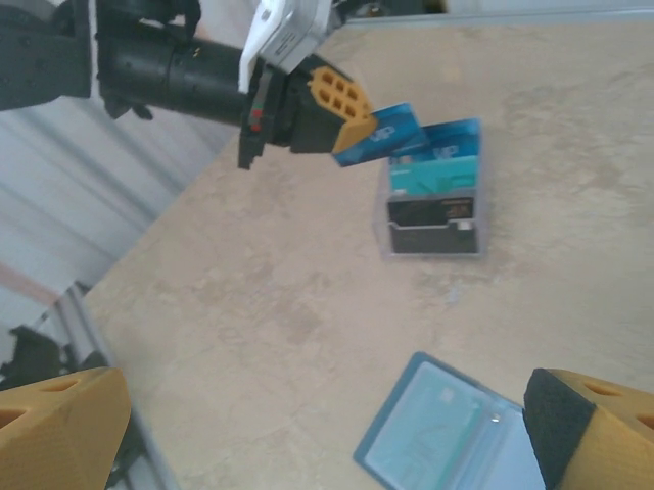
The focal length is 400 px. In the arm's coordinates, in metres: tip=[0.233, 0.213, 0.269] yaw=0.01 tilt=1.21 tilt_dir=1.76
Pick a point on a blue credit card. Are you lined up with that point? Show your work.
Blue credit card: pixel (399, 133)
Spot straight below the gripper: below the picture
Gap right in the picture ≈ 0.009 m
Gap up in the picture ≈ 0.241 m
Picture right, in the arm's axes = (cos(yaw), sin(yaw)) = (cos(0.01), sin(0.01)) = (1.000, 0.010)
Picture up, in the arm's axes = (-sin(yaw), cos(yaw)) = (-0.010, 1.000)
Move = gap right · picture right + gap up · picture up = 0.009 · (1.000, 0.010) + 0.241 · (-0.010, 1.000) = (0.007, 0.241) m
New position = tip + move = (0.233, 0.213) + (0.007, 0.241) = (0.240, 0.454) m
Length of the move = √(0.007² + 0.241²) = 0.241 m
Lined up (within 0.02 m)? 0.241 ≥ 0.02, so no
